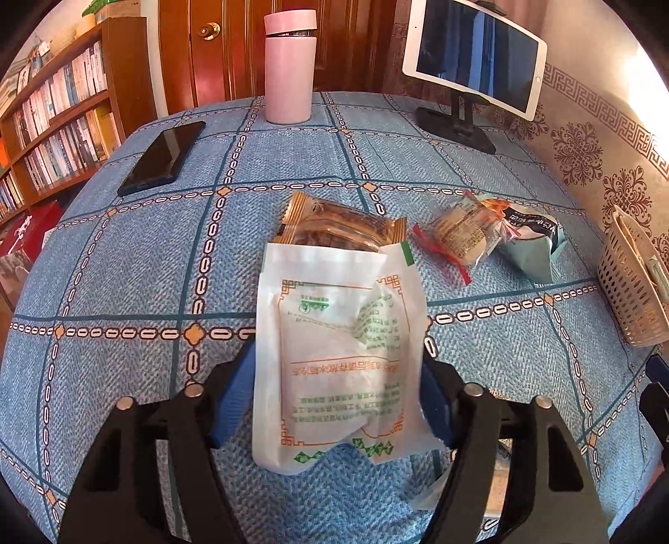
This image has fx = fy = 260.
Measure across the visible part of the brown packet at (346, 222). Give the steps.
Physical size ≈ 8.2 cm
Endpoints: (283, 216), (406, 228)
Apparent size = √((406 − 283)² + (228 − 216)²) = 124 px
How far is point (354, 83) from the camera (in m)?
0.739
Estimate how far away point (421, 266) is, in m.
0.163
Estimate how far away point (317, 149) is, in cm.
25.1
